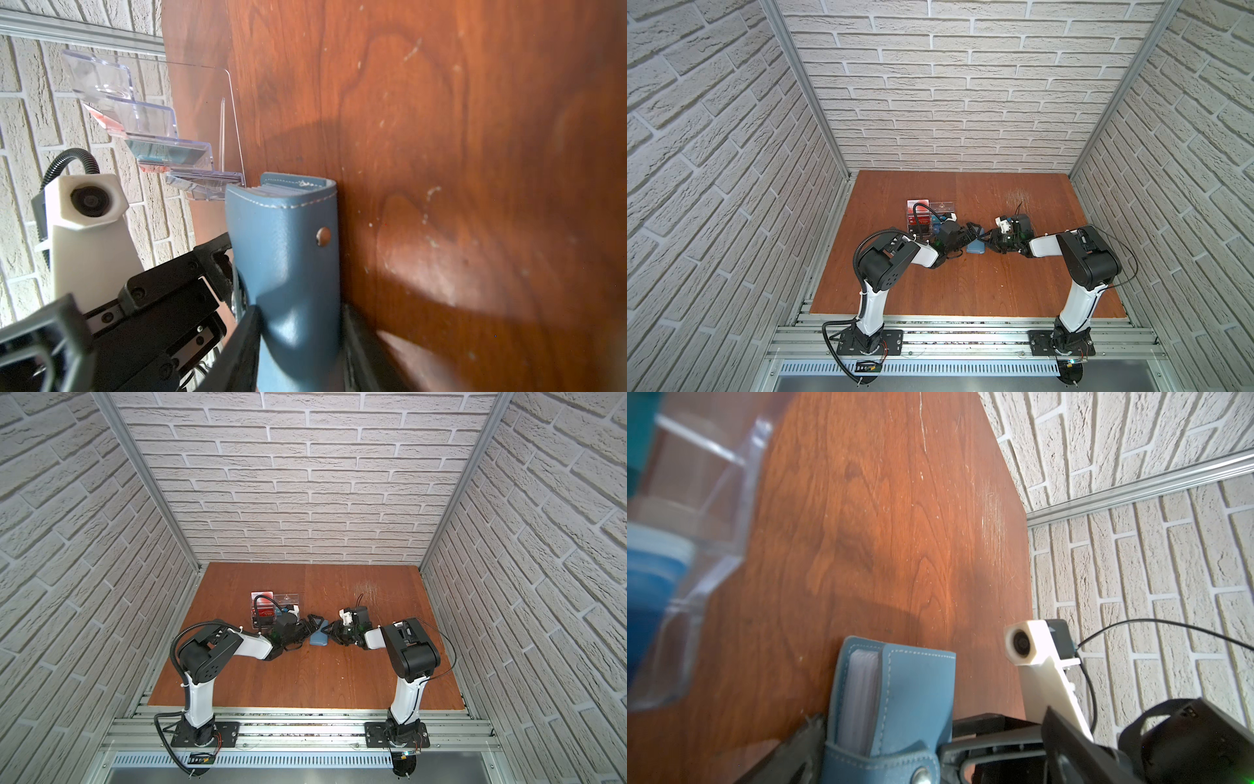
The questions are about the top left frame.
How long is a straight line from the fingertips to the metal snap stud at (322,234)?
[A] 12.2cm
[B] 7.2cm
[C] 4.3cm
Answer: [C]
